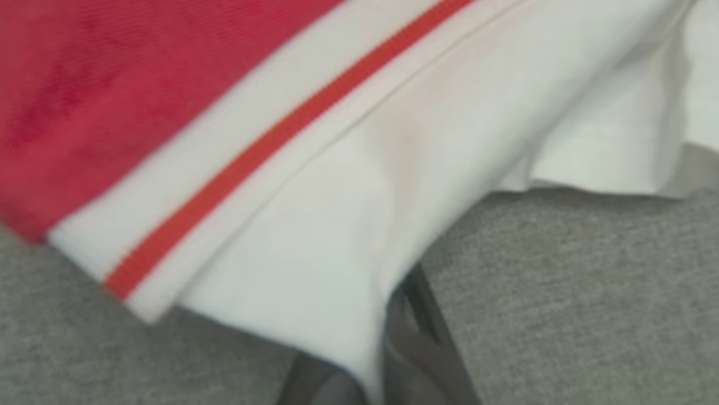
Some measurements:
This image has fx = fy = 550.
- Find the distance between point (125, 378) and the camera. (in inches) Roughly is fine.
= 3
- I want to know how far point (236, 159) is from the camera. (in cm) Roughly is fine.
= 8
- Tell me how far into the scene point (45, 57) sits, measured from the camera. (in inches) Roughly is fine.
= 3
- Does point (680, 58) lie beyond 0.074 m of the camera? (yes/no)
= Yes.
